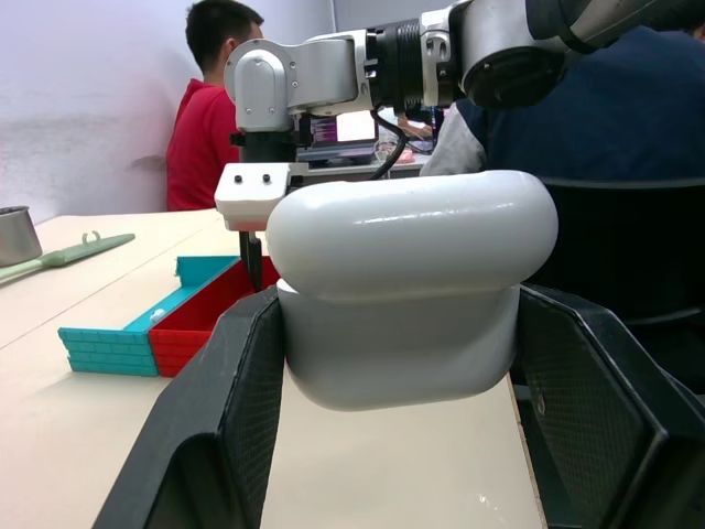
[request] Say the depth of the surface at (x=142, y=385). [centimetres] Format: JSON
[reply] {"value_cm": 31.2}
[request] need distance the surface at (x=573, y=367) to the surface at (x=486, y=212)
[centimetres] Format: JSON
[reply] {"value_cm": 3.0}
[request] Distance from the surface at (x=570, y=342) to the surface at (x=130, y=456)? [centimetres] Format: JSON
[reply] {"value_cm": 6.9}
